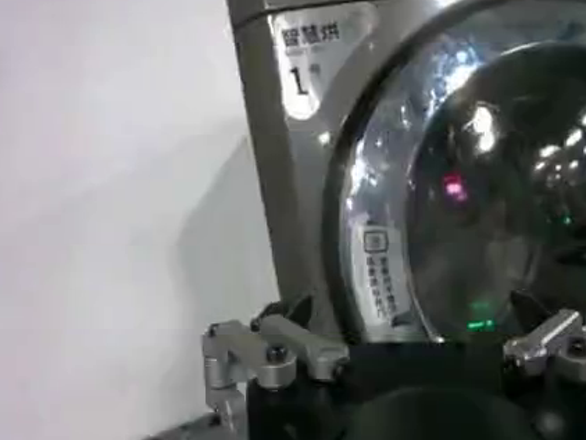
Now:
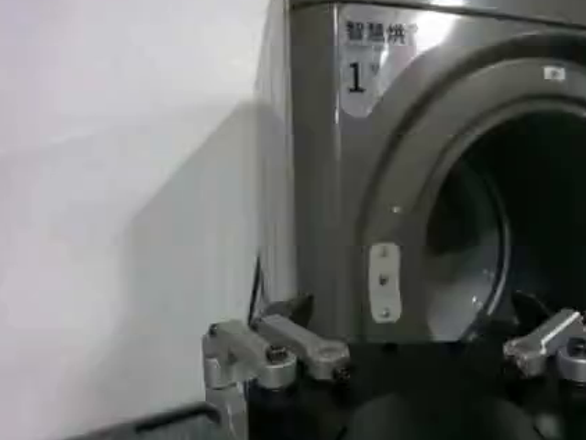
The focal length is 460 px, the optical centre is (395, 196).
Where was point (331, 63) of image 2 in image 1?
[274, 72]
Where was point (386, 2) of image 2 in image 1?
[319, 2]
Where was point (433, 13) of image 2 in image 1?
[366, 2]
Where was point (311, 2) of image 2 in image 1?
[248, 19]
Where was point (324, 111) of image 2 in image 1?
[277, 118]
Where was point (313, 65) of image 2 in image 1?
[259, 78]
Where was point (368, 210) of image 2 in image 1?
[332, 204]
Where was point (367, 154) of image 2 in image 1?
[321, 152]
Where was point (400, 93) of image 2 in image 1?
[345, 88]
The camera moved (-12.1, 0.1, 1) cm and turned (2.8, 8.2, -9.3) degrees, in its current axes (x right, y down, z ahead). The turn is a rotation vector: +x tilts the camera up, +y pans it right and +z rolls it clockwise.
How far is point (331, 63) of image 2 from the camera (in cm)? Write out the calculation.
Same point in image 1: (274, 72)
Lens distortion: small
Corrected for the turn = (274, 72) rotated by (-2.8, -8.2, 9.3) degrees = (224, 67)
Parallax in x = 224 − 331 = -107 px
Pixels from centre = 224 − 395 = -171 px
Depth = (focal length × move right − pixels from centre × move ahead) ÷ parallax = (460 × (-12.1) − (-171) × 1) ÷ (-107) = (-5566 − (-171)) ÷ (-107) = -5395 ÷ (-107) = 50.4 cm
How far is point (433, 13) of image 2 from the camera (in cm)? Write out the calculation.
Same point in image 1: (366, 2)
Lens distortion: small
Corrected for the turn = (366, 2) rotated by (-2.8, -8.2, 9.3) degrees = (330, 18)
Parallax in x = 330 − 433 = -103 px
Pixels from centre = 330 − 395 = -65 px
Depth = (focal length × move right − pixels from centre × move ahead) ÷ parallax = (460 × (-12.1) − (-65) × 1) ÷ (-103) = (-5566 − (-65)) ÷ (-103) = -5501 ÷ (-103) = 53.4 cm
